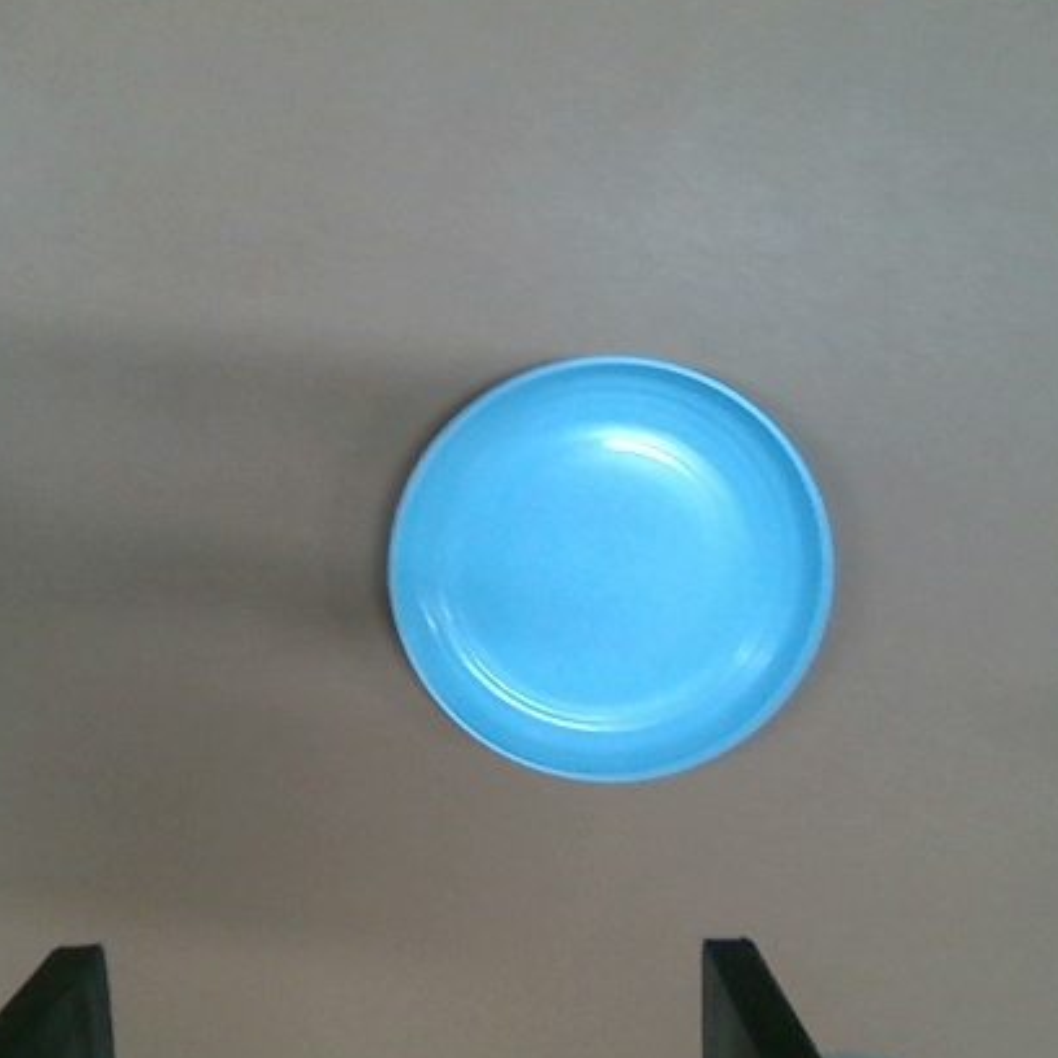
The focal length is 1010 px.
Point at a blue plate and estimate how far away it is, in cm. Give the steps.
Location: (610, 548)
Edge pixels: (390, 569), (831, 569)
Apparent span = 831 − 390 = 441 px
Actual span ≈ 19.6 cm
Distance from the camera = focal length × actual span / apparent span = 1010 × 19.6 / 441 = 44.9 cm
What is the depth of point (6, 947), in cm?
55.8
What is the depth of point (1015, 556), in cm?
45.6
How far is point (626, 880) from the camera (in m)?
0.52
